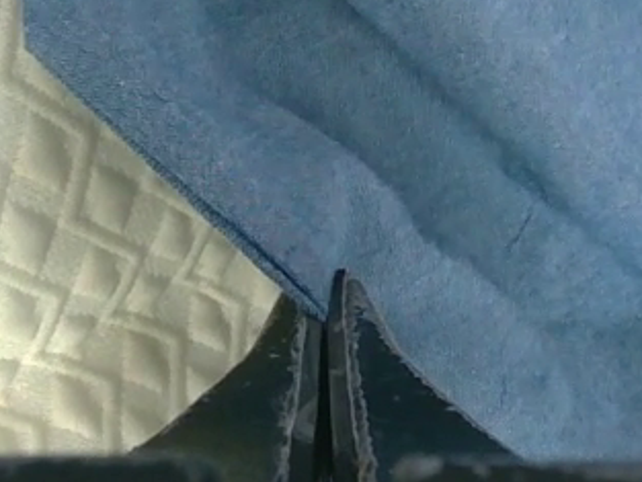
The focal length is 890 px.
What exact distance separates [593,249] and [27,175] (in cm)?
12.2

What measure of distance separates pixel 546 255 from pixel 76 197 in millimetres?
101

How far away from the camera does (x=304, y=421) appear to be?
8.8 cm

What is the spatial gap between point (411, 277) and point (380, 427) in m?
0.094

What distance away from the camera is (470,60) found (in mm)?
171

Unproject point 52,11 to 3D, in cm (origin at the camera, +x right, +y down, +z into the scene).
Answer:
(-4.4, -3.7, 14.3)

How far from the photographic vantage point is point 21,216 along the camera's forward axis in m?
0.149

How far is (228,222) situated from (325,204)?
20 mm

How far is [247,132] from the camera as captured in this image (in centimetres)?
15.8

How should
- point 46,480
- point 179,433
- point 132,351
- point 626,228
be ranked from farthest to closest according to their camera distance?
1. point 626,228
2. point 132,351
3. point 179,433
4. point 46,480

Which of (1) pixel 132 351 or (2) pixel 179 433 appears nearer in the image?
(2) pixel 179 433

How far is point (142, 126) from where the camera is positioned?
0.149 m

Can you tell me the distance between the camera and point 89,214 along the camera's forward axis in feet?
0.511

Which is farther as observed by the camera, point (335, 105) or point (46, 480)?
point (335, 105)

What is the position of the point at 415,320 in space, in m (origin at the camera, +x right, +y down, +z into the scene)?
(0.019, 0.016, 0.180)

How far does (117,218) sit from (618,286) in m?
0.116

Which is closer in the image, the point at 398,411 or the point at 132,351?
the point at 398,411

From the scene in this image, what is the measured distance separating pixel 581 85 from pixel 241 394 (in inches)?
4.67

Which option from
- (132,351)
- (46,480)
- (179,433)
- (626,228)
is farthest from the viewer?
(626,228)

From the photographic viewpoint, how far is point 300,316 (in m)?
0.125

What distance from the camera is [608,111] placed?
7.40 inches

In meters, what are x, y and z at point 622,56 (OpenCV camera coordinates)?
(0.065, -0.040, 0.188)

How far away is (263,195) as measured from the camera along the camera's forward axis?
15.8 centimetres
